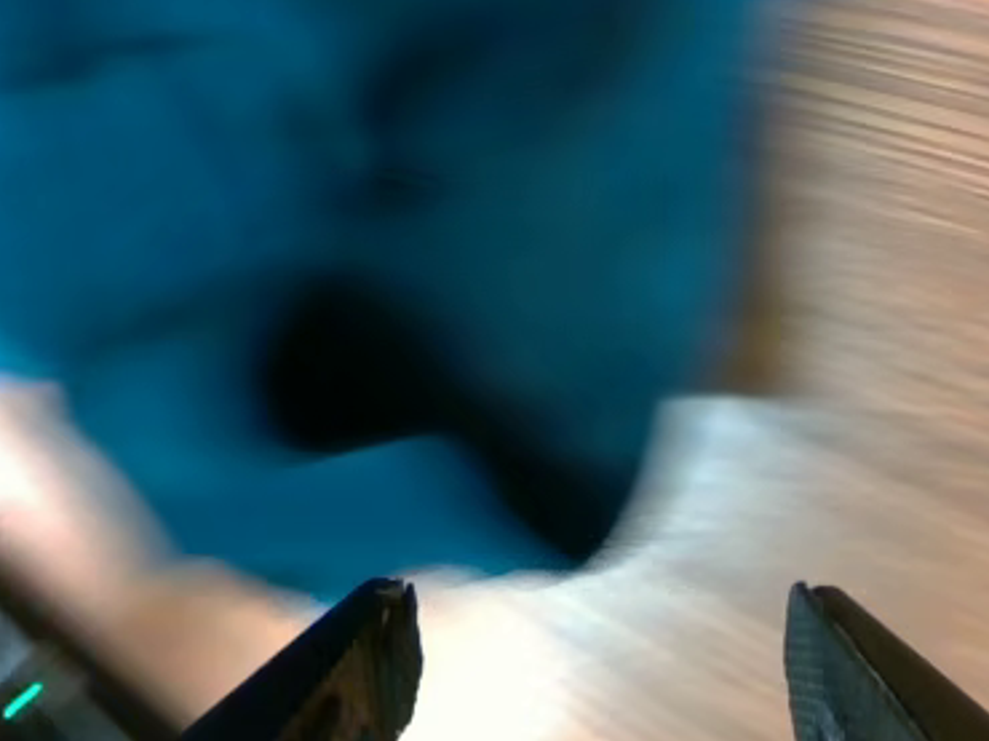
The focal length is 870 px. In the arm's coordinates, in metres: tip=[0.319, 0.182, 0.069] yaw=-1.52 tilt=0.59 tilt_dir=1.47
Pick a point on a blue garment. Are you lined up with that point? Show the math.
Blue garment: at (249, 68)
Where the gripper would land: (834, 383)
Offset right in the image ≈ -0.128 m
Offset up in the image ≈ 0.050 m
Image right, in the arm's axes = (cos(yaw), sin(yaw)) = (cos(-1.52), sin(-1.52)) = (0.051, -0.999)
Image up, in the arm's axes = (-sin(yaw), cos(yaw)) = (0.999, 0.051)
Move = offset right * image right + offset up * image up = -0.128 * (0.051, -0.999) + 0.050 * (0.999, 0.051) = (0.043, 0.130) m
Target = tip + move = (0.319, 0.182) + (0.043, 0.130) = (0.362, 0.312) m
Distance to move = sqrt(0.043^2 + 0.130^2) = 0.137 m
Lined up (within 0.02 m)? 0.137 >= 0.02, so no
